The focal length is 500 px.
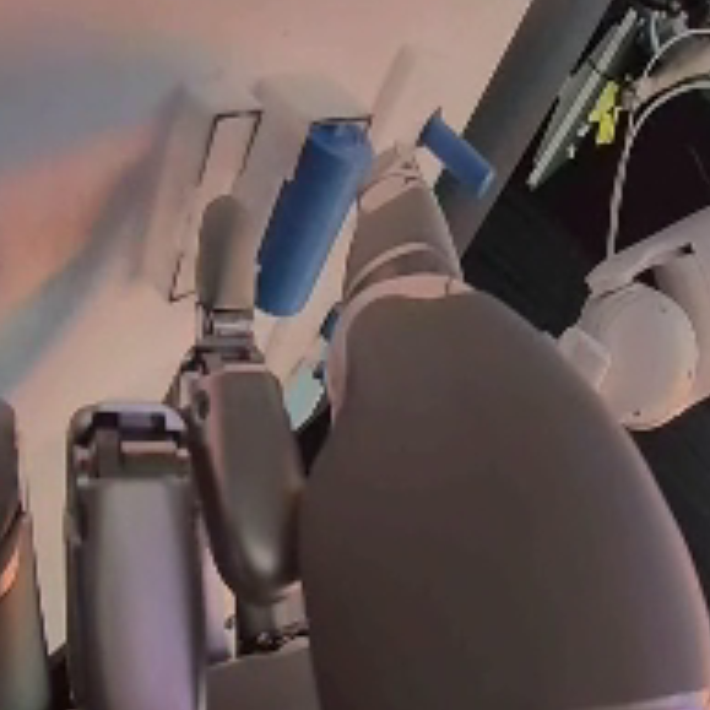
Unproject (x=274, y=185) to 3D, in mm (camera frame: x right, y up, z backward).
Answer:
(-25, 42, -149)

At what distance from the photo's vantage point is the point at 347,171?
0.488ft

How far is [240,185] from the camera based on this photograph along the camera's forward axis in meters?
0.139

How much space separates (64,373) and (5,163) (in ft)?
0.231

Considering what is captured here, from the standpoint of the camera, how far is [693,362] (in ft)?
1.063

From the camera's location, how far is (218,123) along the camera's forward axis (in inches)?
4.50

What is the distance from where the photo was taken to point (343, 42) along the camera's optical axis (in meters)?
0.159

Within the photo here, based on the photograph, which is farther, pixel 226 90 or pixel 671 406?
pixel 671 406

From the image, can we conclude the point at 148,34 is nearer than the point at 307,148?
Yes

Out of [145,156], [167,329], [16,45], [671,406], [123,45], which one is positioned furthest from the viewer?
[671,406]

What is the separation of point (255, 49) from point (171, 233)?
0.158 feet

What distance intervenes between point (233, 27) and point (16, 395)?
0.104 metres

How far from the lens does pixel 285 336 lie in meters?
0.285

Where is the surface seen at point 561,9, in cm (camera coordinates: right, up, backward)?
(18.8, 24.6, -38.4)

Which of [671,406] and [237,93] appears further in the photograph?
[671,406]

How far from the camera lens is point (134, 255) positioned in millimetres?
137

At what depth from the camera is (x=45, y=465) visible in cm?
15.7

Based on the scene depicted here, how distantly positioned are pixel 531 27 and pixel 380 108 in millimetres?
220

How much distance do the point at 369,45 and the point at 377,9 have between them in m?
0.014

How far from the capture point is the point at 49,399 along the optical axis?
0.139 meters

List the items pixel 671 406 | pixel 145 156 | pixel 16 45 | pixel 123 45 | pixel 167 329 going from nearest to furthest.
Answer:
1. pixel 16 45
2. pixel 123 45
3. pixel 145 156
4. pixel 167 329
5. pixel 671 406

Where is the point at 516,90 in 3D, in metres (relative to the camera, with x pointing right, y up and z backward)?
(0.151, 0.194, -0.420)
